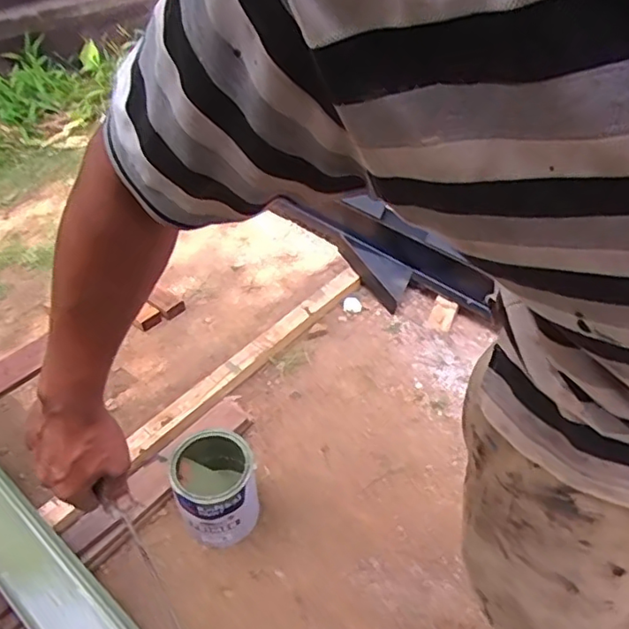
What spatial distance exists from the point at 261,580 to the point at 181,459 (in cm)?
28.8

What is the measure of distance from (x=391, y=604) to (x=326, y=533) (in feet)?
0.632

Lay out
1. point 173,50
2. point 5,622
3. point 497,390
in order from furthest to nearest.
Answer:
point 5,622, point 497,390, point 173,50

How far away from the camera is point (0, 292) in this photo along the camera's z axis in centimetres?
193.2

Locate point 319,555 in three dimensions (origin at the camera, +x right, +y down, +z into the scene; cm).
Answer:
(1.0, 49.8, 125.0)

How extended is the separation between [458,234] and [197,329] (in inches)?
60.77

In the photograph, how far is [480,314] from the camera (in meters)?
1.752

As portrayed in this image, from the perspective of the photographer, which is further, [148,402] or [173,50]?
[148,402]

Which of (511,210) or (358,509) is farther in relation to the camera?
(358,509)

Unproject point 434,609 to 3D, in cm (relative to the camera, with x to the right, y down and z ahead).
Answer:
(22.9, 56.4, 115.7)

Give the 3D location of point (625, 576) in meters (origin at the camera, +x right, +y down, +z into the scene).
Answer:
(0.266, 0.224, 0.517)

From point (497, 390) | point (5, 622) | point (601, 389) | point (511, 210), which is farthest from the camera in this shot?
point (5, 622)

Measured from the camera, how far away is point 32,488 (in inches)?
55.06

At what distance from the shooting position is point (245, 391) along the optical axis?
5.144 ft

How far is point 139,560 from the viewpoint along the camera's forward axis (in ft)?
4.104

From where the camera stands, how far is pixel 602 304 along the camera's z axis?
288mm

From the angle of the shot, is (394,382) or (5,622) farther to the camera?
(394,382)

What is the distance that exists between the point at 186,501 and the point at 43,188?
5.871 feet

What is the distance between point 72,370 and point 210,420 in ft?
3.283

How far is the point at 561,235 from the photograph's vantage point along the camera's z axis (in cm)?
25.5

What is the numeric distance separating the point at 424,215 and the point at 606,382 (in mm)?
196

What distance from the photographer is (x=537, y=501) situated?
513 mm

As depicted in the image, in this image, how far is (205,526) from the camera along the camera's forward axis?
1.204m
